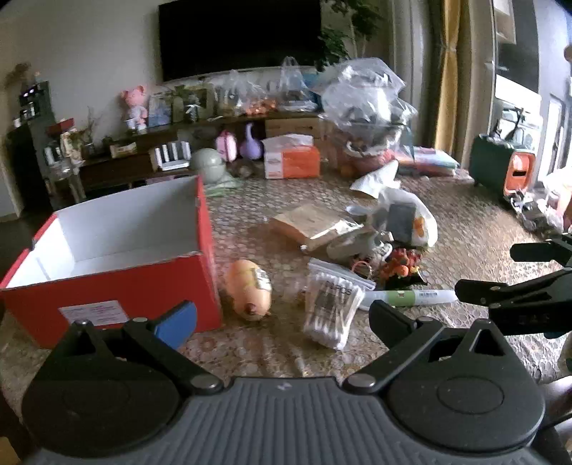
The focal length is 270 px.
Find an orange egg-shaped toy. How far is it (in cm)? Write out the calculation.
Location: (248, 290)
Opposite edges: (230, 298), (270, 280)
Apparent size = sqrt((270 - 230)^2 + (298 - 280)^2) = 44 px
Real size ≈ 4.7 cm
Depth = focal length * real size / apparent size = 270 * 4.7 / 44 = 28.8 cm
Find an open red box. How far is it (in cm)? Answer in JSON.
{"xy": [107, 282], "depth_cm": 20.8}
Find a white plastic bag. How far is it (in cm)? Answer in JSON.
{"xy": [427, 216], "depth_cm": 38.6}
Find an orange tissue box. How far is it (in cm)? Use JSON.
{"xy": [291, 161], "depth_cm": 61.6}
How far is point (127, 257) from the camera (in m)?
0.40
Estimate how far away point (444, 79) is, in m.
1.26
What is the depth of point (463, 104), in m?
1.30
